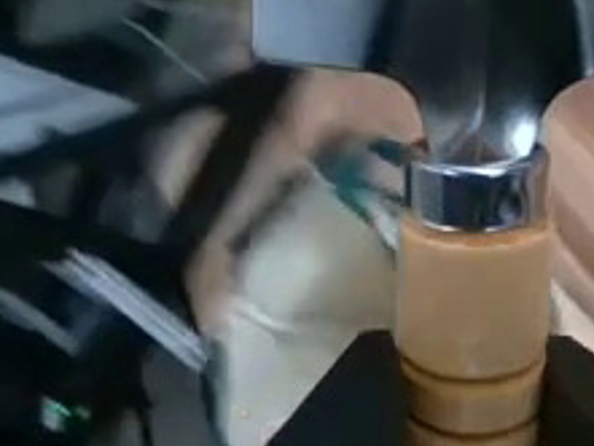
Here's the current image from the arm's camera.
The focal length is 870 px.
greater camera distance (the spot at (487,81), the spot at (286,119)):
the spot at (286,119)
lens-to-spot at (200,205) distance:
84.0 centimeters
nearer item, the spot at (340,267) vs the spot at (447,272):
the spot at (447,272)
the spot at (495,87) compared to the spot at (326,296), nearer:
the spot at (495,87)
